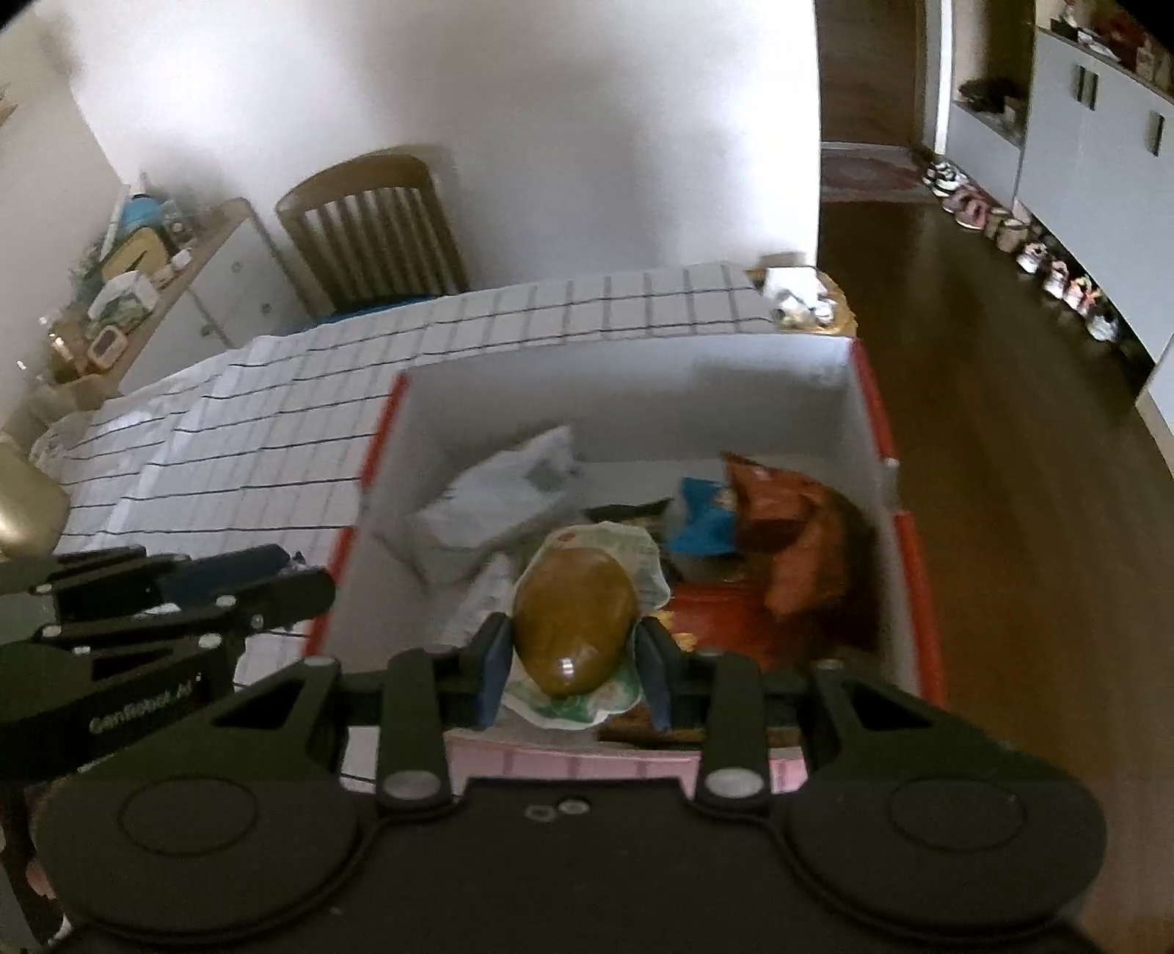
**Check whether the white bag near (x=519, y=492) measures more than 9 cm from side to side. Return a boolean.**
False

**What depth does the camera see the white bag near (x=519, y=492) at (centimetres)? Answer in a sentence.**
The z-distance from the camera to the white bag near (x=519, y=492) is 35.1 cm.

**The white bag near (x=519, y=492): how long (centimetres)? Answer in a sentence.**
The true length of the white bag near (x=519, y=492), not its pixel size, is 11.5 cm.

